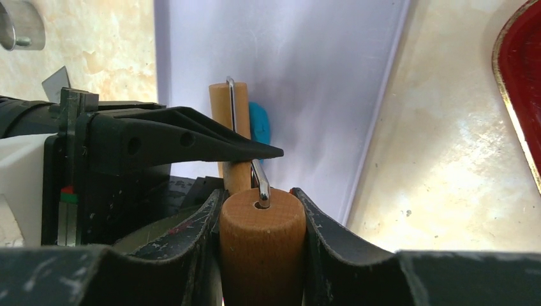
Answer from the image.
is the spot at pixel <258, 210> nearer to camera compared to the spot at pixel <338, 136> yep
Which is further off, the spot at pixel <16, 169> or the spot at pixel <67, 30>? The more distant is the spot at pixel <67, 30>.
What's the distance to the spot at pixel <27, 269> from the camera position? Its depth is about 0.033 meters.
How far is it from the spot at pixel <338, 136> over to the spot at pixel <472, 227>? Straight line: 0.114 meters.
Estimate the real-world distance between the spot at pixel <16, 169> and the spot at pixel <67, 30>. They're about 0.369 meters apart.
